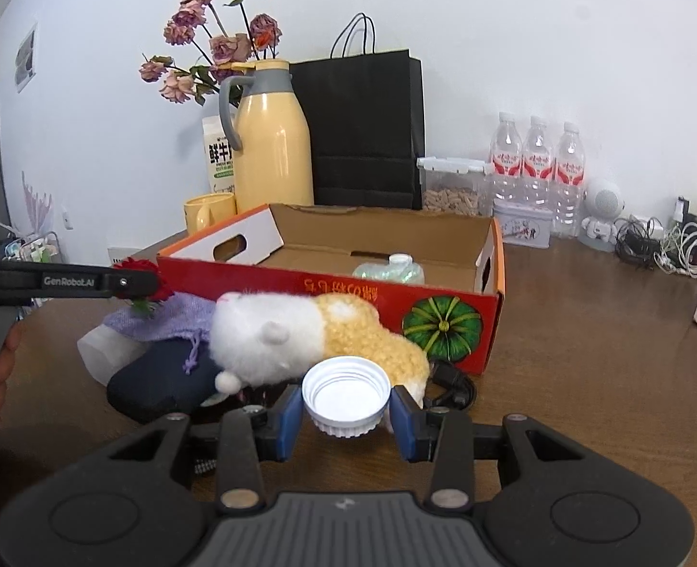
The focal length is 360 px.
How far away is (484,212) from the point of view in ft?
1.96

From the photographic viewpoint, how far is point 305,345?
19.5 cm

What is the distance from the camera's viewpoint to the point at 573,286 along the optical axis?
404 millimetres

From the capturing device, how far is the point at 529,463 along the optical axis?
6.2 centimetres

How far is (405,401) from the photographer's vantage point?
0.11 m

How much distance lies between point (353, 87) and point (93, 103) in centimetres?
109.8

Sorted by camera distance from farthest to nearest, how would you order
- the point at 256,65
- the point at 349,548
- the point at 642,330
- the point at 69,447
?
the point at 256,65 > the point at 642,330 > the point at 69,447 > the point at 349,548

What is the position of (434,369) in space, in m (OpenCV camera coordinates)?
(0.064, 0.063, 0.252)

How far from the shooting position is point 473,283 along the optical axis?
40.6cm

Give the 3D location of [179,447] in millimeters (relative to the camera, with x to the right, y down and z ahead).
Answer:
(-39, 37, 69)

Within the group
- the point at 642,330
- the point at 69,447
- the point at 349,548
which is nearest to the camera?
the point at 349,548

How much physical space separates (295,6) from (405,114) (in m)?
0.42

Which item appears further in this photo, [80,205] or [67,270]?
[80,205]

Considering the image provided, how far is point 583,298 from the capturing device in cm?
36.9

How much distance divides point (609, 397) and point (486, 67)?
0.62 m

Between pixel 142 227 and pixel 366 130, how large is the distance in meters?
0.90

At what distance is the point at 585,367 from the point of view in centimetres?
25.4

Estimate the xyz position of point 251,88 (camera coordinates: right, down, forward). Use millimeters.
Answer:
(-160, -327, 514)

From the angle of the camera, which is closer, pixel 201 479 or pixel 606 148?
pixel 201 479

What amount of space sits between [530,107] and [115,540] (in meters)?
0.76

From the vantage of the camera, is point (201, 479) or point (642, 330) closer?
point (201, 479)

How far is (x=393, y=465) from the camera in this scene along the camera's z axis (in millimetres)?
187
